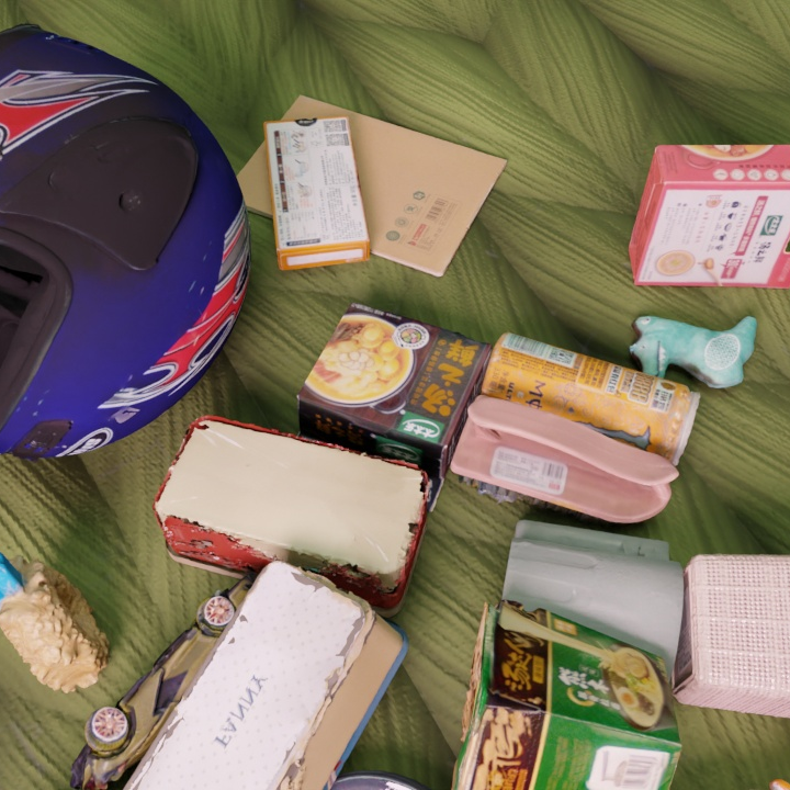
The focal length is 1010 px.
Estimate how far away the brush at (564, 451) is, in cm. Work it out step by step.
Opposite edges: (462, 431), (670, 497)
Physical size parallel to the image plane: about 14.8 cm
Apparent size = sqrt((670 - 462)^2 + (497 - 431)^2) = 218 px
Distance from the camera = focal length * physical size / apparent size = 1010 * 14.8 / 218 = 68.6 cm
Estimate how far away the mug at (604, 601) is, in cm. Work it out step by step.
Opposite edges: (504, 575), (683, 609)
Physical size parallel to the image plane: about 11.4 cm
Apparent size = sqrt((683 - 504)^2 + (609 - 575)^2) = 182 px
Distance from the camera = focal length * physical size / apparent size = 1010 * 11.4 / 182 = 63.3 cm
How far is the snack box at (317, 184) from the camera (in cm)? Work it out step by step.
Opposite edges: (308, 118), (325, 265)
Physical size parallel to the image plane: about 12.4 cm
Apparent size = sqrt((325 - 308)^2 + (265 - 118)^2) = 148 px
Distance from the camera = focal length * physical size / apparent size = 1010 * 12.4 / 148 = 84.6 cm
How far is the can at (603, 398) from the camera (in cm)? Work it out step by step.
Opposite edges: (489, 356), (691, 430)
Physical size parallel to the image plane: about 15.3 cm
Apparent size = sqrt((691 - 489)^2 + (430 - 356)^2) = 215 px
Distance from the camera = focal length * physical size / apparent size = 1010 * 15.3 / 215 = 71.9 cm
